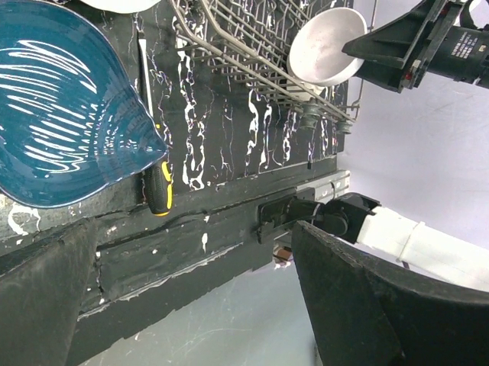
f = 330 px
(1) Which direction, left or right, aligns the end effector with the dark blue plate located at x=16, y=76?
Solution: left
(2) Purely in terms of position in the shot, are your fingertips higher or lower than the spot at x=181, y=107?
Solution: lower
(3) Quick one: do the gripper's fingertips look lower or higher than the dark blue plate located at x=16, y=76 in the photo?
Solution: lower
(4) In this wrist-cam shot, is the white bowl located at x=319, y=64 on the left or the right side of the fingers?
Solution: right
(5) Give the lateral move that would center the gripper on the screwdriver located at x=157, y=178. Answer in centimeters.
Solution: left: 4.2
